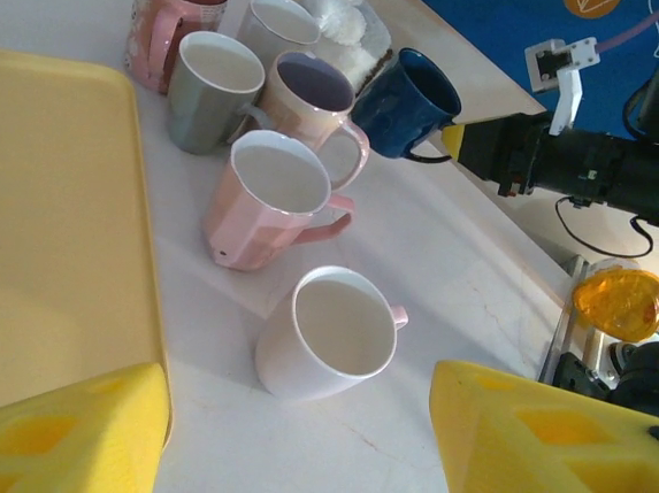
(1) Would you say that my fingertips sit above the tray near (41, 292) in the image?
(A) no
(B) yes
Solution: (A) no
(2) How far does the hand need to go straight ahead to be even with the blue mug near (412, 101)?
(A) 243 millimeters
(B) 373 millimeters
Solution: (B) 373 millimeters
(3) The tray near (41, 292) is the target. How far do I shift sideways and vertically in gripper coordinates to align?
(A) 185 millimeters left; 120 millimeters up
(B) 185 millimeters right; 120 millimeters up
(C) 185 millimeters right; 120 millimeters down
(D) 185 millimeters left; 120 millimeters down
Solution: (D) 185 millimeters left; 120 millimeters down
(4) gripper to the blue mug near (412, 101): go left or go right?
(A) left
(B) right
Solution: (B) right
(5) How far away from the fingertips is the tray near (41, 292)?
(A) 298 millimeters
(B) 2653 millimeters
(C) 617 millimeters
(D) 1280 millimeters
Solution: (A) 298 millimeters
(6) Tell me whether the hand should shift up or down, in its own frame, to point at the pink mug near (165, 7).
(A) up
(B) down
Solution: (A) up
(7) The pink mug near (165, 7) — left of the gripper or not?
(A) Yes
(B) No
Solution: (A) Yes
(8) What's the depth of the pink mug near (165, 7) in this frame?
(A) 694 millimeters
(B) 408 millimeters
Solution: (B) 408 millimeters
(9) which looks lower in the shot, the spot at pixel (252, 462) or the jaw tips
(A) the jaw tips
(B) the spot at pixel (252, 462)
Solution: (B) the spot at pixel (252, 462)
